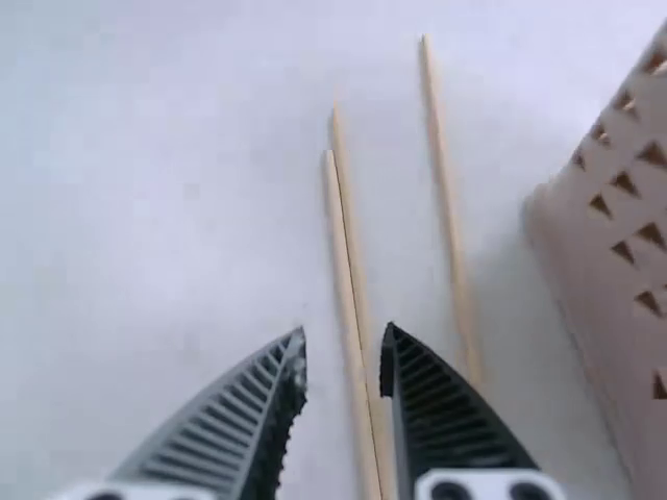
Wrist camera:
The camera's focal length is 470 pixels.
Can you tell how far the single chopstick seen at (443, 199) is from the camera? About 22 cm.
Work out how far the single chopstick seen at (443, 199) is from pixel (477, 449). About 15 cm.
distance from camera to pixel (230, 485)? About 8 cm.
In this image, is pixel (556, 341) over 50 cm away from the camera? No.
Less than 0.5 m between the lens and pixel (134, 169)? Yes.
